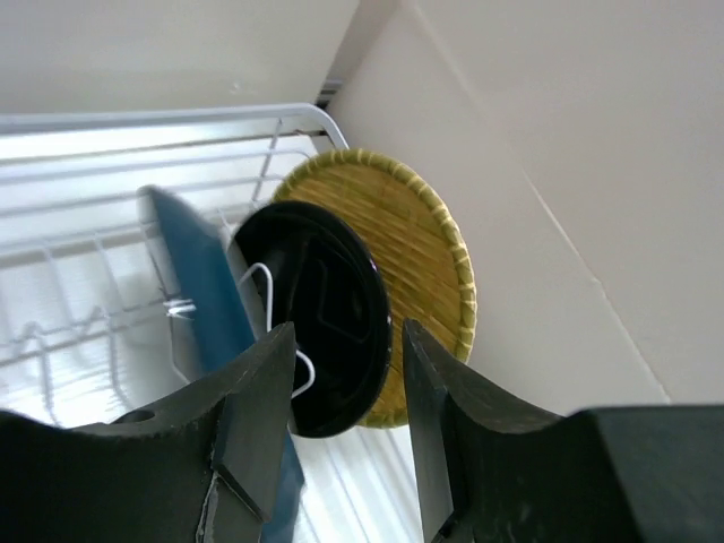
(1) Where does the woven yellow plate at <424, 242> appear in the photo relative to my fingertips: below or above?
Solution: above
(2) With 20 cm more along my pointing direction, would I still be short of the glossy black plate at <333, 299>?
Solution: no
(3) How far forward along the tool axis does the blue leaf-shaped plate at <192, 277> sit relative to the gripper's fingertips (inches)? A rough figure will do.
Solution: 2 in
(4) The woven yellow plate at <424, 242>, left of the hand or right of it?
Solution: right
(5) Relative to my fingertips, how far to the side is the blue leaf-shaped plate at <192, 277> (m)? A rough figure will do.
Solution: 0.08 m left
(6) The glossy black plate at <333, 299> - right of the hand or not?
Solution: no
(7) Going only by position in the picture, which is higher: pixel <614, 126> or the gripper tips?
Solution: pixel <614, 126>
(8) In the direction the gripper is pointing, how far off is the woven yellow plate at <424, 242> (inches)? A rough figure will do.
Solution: 3 in
